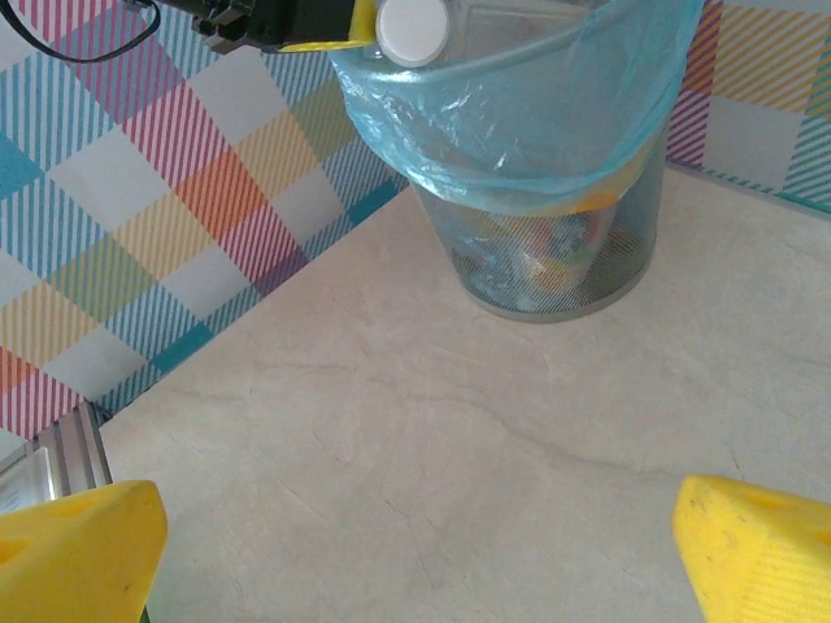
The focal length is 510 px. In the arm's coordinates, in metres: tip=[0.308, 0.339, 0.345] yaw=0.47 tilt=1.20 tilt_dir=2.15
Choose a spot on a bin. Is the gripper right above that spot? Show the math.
Bin: at (529, 146)
Where the gripper would land: below the picture
Error right in the picture ≈ 0.048 m
Error up in the picture ≈ 0.254 m
Picture right, in the arm's axes = (cos(yaw), sin(yaw)) = (cos(0.47), sin(0.47)) = (0.892, 0.453)
Picture up, in the arm's axes = (-sin(yaw), cos(yaw)) = (-0.453, 0.892)
Move = error right · picture right + error up · picture up = 0.048 · (0.892, 0.453) + 0.254 · (-0.453, 0.892) = (-0.072, 0.248) m
New position = tip + move = (0.308, 0.339) + (-0.072, 0.248) = (0.236, 0.587) m
Distance to move = √((-0.072)² + 0.248²) = 0.258 m
Lined up (within 0.02 m)? 0.258 ≥ 0.02, so no
